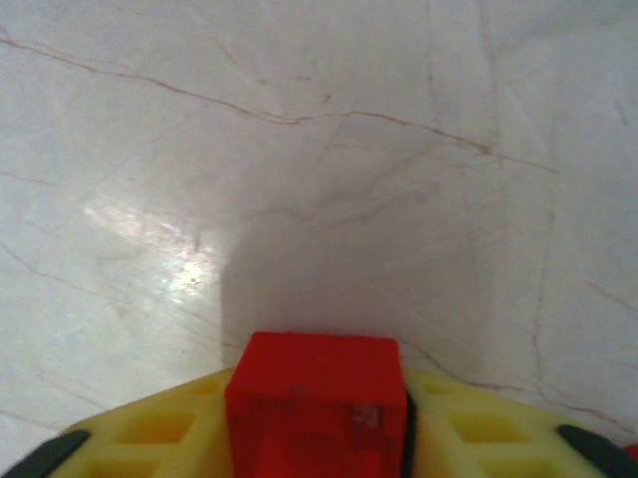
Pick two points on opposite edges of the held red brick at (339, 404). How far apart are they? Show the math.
Actual span ≈ 3.2 cm
Edges: (225, 404), (406, 404)
Apparent span = 406 - 225 = 181 px
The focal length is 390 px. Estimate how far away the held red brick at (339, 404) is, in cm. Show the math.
Distance = focal length × actual span / apparent span = 390 × 3.2 / 181 = 6.9 cm
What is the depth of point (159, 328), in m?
0.10
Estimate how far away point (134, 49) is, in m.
0.07
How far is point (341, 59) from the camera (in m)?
0.07
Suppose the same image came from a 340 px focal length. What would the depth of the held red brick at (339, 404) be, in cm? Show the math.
Distance = focal length × actual span / apparent span = 340 × 3.2 / 181 = 6.0 cm
